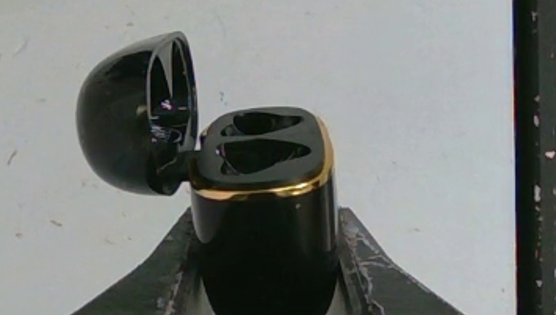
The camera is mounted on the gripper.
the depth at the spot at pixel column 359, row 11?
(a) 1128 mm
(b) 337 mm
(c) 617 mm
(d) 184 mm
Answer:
(b)
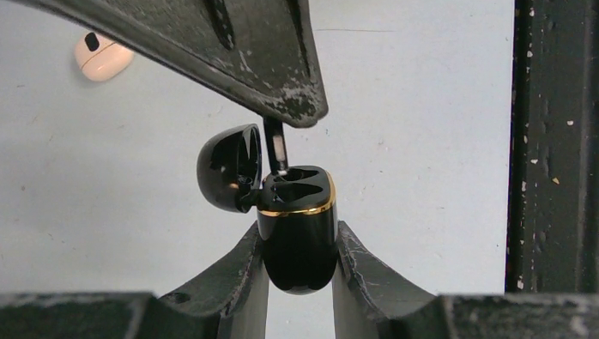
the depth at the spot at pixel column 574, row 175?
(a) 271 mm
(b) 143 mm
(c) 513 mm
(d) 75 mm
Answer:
(a)
